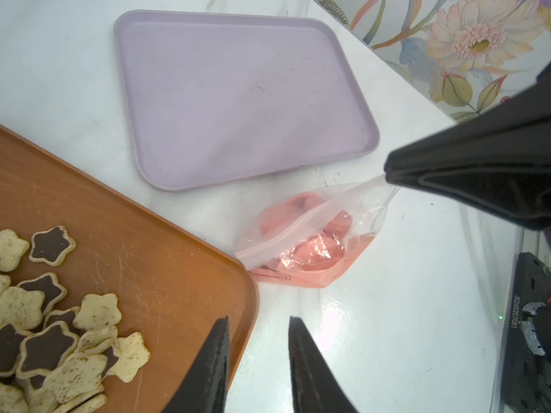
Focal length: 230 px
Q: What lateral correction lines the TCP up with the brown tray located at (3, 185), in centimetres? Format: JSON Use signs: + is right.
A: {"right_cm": -21.6}
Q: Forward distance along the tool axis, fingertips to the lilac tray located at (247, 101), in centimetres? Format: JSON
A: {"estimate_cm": 24.8}
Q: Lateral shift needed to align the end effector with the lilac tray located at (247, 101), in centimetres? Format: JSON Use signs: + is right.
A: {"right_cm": -1.7}
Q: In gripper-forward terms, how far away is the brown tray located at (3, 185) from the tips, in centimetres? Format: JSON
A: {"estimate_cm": 11.7}
